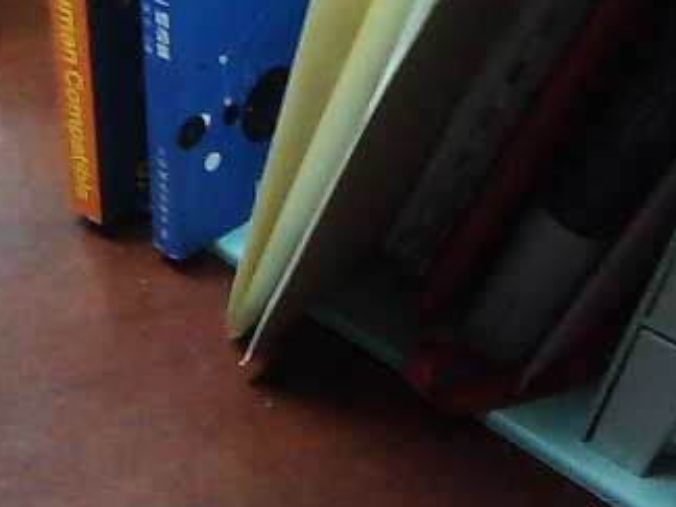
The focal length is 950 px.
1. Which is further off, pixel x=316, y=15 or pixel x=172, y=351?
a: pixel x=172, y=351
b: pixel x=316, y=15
a
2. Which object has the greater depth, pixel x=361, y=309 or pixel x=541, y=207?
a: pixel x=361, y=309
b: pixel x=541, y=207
a
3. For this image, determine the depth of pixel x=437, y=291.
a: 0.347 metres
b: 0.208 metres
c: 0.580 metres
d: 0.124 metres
a
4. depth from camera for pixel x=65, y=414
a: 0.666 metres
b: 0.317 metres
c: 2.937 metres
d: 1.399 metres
b
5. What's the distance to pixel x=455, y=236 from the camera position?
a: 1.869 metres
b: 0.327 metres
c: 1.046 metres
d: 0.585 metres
b
